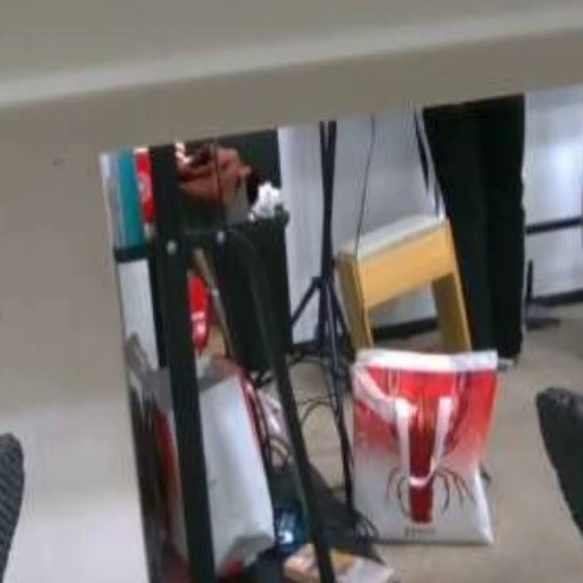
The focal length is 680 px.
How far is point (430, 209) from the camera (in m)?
2.98
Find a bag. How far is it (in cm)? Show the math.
Pixel: (422, 402)
Edge pixels: (353, 444), (484, 447)
Span in the image = √((484 - 353)² + (447 - 444)²) = 131 px
True span ≈ 26.0 cm
Depth = focal length × true span / span in the image = 680 × 26.0 / 131 = 135.0 cm
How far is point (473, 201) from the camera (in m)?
2.23
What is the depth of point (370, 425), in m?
1.43
